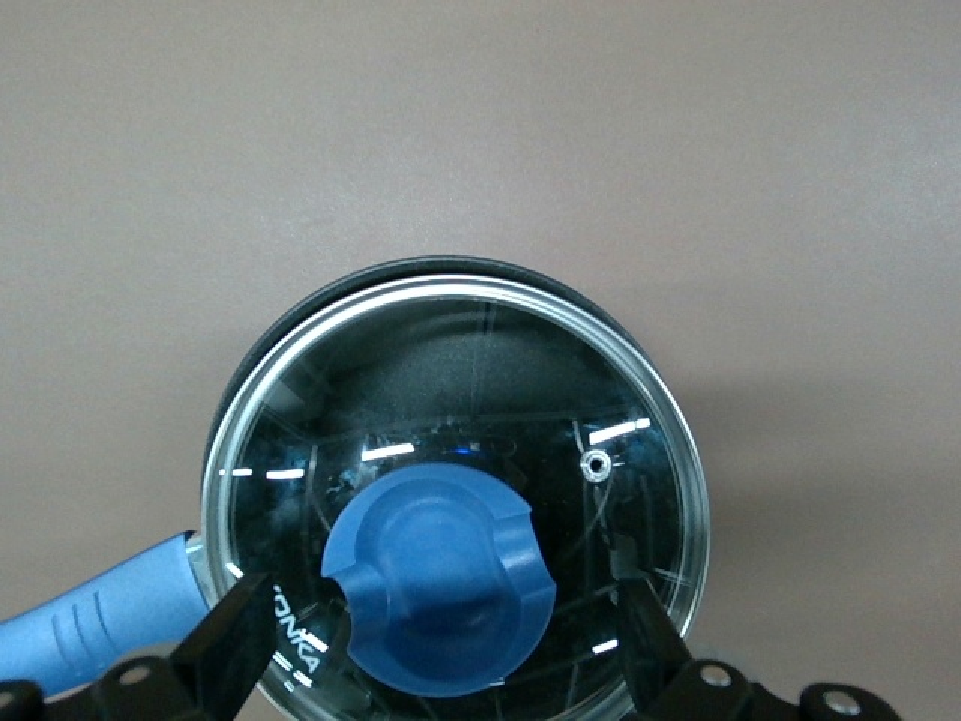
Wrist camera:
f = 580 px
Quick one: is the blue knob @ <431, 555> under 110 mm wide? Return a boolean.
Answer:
True
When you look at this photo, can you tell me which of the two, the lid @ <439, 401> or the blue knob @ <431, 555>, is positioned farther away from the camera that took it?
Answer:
The lid.
